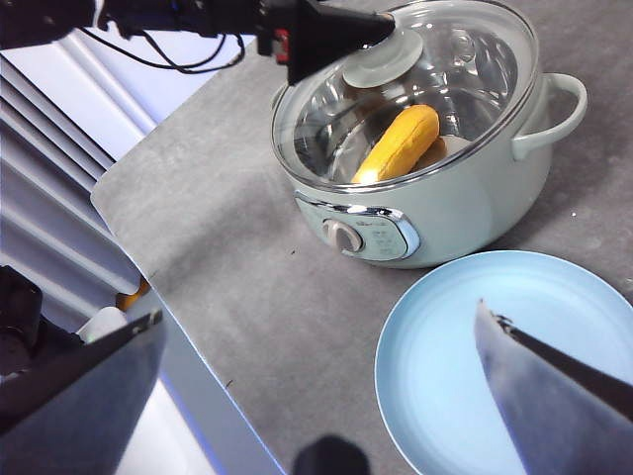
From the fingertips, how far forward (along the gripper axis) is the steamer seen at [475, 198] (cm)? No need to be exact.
Approximately 22 centimeters.
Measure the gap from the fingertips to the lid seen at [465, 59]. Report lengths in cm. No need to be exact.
Approximately 40 centimeters.
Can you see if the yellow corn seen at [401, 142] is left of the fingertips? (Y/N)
N.
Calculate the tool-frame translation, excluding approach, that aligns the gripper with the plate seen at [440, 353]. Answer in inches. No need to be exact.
4 inches to the right, 6 inches down.
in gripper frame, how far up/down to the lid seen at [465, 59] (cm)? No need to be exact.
7 centimeters up.
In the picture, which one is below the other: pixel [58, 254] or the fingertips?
The fingertips.
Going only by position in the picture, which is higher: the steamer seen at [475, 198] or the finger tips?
The steamer seen at [475, 198].
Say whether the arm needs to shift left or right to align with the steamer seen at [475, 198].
Right.
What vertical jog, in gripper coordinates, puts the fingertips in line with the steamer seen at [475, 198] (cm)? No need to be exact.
3 centimeters down.
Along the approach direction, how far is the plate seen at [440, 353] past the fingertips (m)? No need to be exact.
Approximately 0.20 meters.
